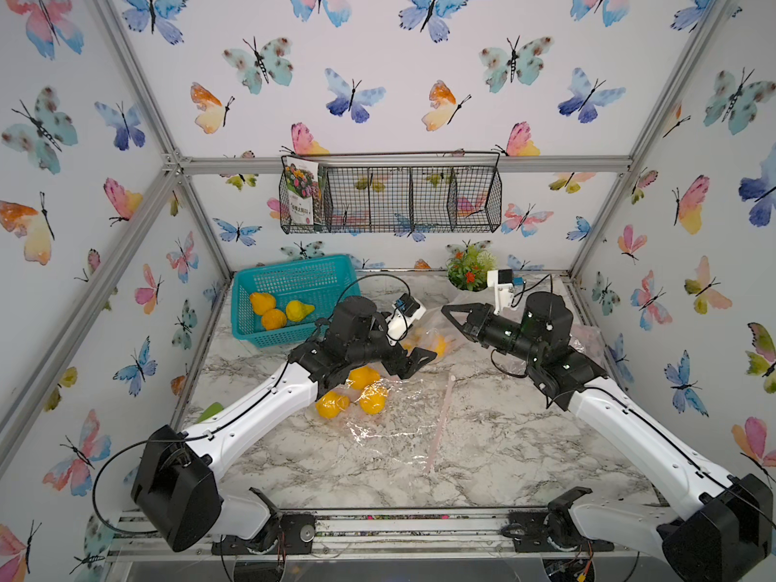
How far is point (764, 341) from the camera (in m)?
0.64
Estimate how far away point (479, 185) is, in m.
0.98
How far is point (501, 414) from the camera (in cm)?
92.5
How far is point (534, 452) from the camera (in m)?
0.86
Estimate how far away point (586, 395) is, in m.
0.52
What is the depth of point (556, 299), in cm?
57.1
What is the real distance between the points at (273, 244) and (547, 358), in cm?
91.5
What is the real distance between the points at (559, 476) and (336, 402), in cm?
53.8
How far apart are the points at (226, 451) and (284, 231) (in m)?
0.63
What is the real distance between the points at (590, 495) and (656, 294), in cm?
53.4
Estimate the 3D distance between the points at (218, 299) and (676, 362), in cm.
128.8
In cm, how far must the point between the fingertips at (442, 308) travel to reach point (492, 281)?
10.8
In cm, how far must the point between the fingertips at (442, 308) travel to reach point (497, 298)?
10.9
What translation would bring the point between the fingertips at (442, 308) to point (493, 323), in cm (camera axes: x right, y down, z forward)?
7.8, 2.6, -7.7
